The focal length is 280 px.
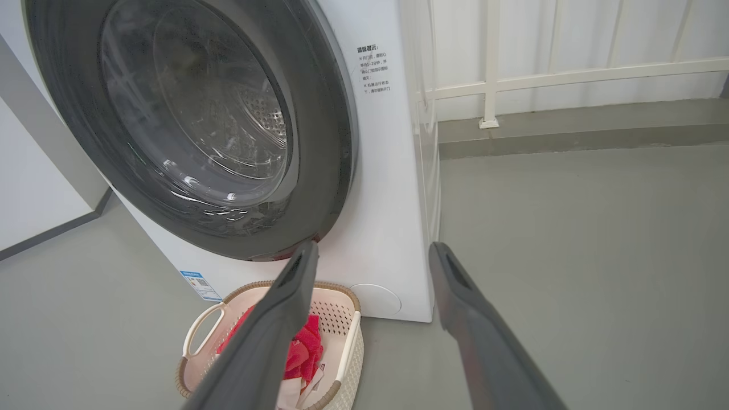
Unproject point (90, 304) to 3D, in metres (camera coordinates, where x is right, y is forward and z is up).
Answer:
(-0.914, 0.903, -0.262)

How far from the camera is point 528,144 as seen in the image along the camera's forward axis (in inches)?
41.96

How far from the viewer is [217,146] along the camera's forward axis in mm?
469

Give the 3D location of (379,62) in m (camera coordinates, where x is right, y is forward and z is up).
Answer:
(0.017, 0.293, 0.174)

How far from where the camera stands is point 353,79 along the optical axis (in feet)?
1.019

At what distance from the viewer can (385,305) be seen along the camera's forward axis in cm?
55.7

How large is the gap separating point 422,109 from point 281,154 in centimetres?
22.9

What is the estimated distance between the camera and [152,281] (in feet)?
3.054

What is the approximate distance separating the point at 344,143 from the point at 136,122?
1.261 feet

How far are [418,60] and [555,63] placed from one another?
1.001 metres

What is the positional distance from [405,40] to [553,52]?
1.054m

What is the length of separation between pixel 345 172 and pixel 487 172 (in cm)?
85.6

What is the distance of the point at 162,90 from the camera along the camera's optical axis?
42.9 cm

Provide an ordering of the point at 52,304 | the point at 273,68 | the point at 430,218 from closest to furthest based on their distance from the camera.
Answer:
the point at 273,68, the point at 430,218, the point at 52,304

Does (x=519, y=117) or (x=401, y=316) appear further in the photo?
(x=519, y=117)

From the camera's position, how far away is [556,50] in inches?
38.51

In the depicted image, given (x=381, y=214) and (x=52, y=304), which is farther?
(x=52, y=304)

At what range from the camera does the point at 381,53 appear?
0.288 metres

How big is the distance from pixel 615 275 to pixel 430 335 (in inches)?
16.74

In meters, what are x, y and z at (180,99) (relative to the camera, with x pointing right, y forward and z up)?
(-0.288, 0.433, 0.199)

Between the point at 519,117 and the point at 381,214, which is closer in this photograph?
the point at 381,214

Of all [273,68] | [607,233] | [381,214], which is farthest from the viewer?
[607,233]

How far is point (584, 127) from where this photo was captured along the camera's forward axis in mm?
1011
